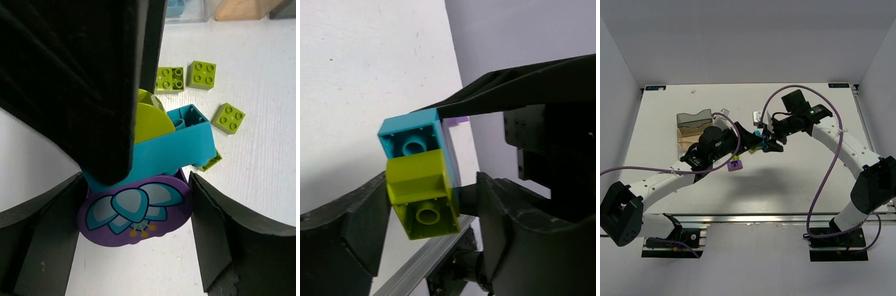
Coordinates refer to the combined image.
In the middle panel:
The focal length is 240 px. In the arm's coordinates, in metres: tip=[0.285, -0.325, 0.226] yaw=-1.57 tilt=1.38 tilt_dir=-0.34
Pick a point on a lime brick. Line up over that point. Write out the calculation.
Lime brick: pixel (423, 190)
Where the gripper would land: (434, 176)
Offset right in the image ≈ -0.017 m
Offset up in the image ≈ -0.011 m
Image right, in the arm's axes = (cos(yaw), sin(yaw)) = (cos(-1.57), sin(-1.57)) = (0.001, -1.000)
Image up, in the arm's axes = (-sin(yaw), cos(yaw)) = (1.000, 0.001)
Move = offset right * image right + offset up * image up = -0.017 * (0.001, -1.000) + (-0.011) * (1.000, 0.001) = (-0.011, 0.017) m
Target = tip + move = (0.285, -0.325) + (-0.011, 0.017) = (0.274, -0.308) m
Distance to move = sqrt((-0.011)^2 + 0.017^2) = 0.02025 m
Lined up already (within 0.02 m)? 0.02025 >= 0.02, so no
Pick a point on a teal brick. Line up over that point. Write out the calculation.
Teal brick: pixel (409, 138)
Where the gripper would land: (434, 176)
Offset right in the image ≈ -0.023 m
Offset up in the image ≈ 0.018 m
Image right, in the arm's axes = (cos(yaw), sin(yaw)) = (cos(-1.57), sin(-1.57)) = (0.001, -1.000)
Image up, in the arm's axes = (-sin(yaw), cos(yaw)) = (1.000, 0.001)
Move = offset right * image right + offset up * image up = -0.023 * (0.001, -1.000) + 0.018 * (1.000, 0.001) = (0.018, 0.023) m
Target = tip + move = (0.285, -0.325) + (0.018, 0.023) = (0.303, -0.302) m
Distance to move = sqrt(0.018^2 + 0.023^2) = 0.029 m
Lined up already (within 0.02 m)? 0.029 >= 0.02, so no
